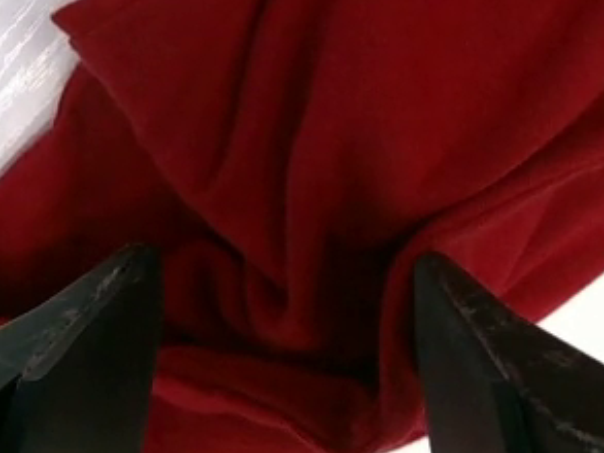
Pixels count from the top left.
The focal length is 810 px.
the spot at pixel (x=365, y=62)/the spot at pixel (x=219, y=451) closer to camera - the spot at pixel (x=365, y=62)
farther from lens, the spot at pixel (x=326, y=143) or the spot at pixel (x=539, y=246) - the spot at pixel (x=539, y=246)
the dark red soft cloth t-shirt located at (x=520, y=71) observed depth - 13.6 centimetres
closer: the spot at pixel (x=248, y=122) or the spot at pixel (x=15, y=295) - the spot at pixel (x=248, y=122)
